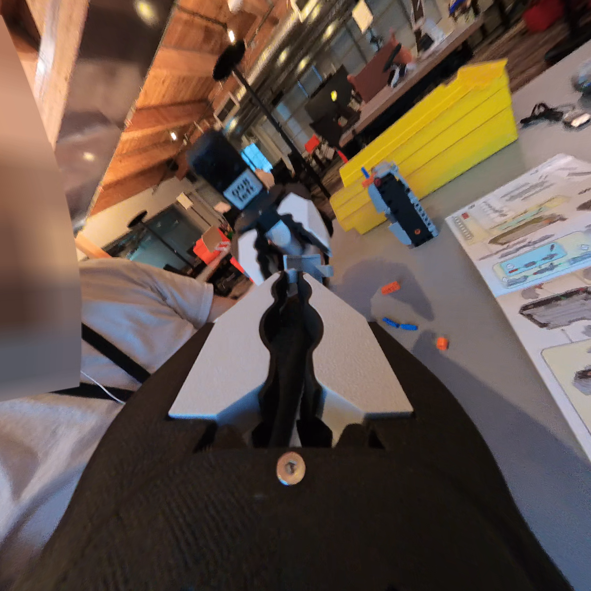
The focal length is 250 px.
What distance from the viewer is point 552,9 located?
2651mm

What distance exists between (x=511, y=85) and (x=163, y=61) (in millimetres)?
4633

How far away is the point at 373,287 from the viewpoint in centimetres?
35.3

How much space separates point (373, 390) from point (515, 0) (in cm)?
688.9

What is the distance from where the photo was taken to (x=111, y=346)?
0.31 metres

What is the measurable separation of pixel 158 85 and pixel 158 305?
601.4 centimetres

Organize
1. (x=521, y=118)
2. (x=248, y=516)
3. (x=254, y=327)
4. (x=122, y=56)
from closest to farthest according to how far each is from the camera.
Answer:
(x=248, y=516)
(x=254, y=327)
(x=521, y=118)
(x=122, y=56)

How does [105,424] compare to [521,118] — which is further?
[521,118]

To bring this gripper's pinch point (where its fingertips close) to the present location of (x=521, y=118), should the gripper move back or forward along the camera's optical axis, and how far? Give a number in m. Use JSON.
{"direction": "forward", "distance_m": 0.240}

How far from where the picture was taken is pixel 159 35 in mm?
2225

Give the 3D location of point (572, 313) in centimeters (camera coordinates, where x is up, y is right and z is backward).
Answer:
(-1.2, 18.2, -16.3)

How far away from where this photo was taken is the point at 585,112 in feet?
0.96

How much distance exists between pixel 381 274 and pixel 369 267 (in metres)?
0.04

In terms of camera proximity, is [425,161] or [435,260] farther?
[425,161]

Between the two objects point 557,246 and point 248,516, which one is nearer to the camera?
point 248,516

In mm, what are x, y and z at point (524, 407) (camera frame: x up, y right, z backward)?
(-69, 141, -153)

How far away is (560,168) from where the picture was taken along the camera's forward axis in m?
0.27

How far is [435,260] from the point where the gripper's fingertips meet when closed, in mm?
231

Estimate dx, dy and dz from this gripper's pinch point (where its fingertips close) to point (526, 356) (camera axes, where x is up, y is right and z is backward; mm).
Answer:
(-55, 161, -17)

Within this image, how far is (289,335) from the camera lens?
37.6 cm

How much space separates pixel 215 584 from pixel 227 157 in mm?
285

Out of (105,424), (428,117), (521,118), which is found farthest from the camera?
(428,117)

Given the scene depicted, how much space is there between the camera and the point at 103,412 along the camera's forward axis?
275mm

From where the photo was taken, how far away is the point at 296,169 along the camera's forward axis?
445.4 centimetres

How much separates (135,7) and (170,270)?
97.62 inches

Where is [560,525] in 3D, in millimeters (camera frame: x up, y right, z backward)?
(-107, 124, -116)

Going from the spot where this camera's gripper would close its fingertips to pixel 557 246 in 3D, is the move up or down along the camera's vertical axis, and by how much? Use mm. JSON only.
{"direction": "up", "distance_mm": 25}
